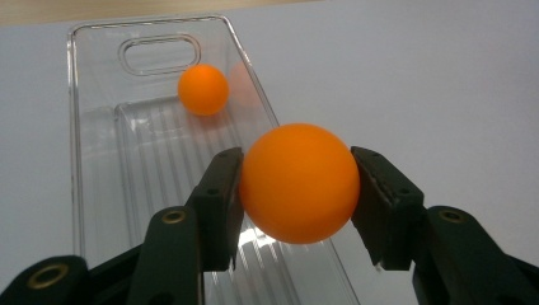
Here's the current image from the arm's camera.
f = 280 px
1. 1.6 centimetres: is the orange ball at pixel (202,84) wider than that? True or false?
True.
